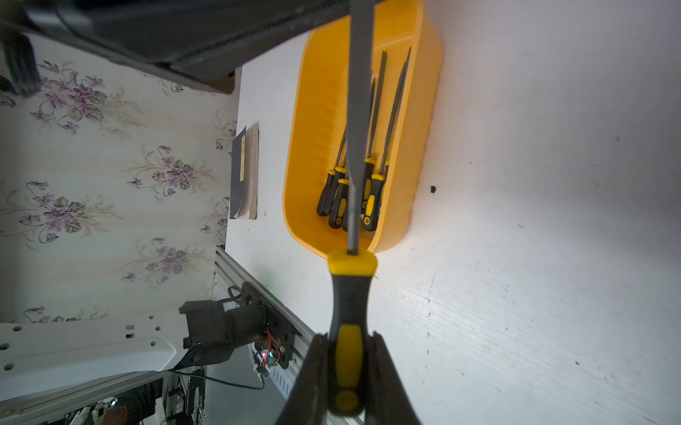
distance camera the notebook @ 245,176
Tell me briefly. 503mm, roughly.
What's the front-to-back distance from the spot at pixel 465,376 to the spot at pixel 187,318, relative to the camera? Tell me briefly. Around 156mm, I think.
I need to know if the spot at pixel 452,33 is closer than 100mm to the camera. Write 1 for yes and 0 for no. 0
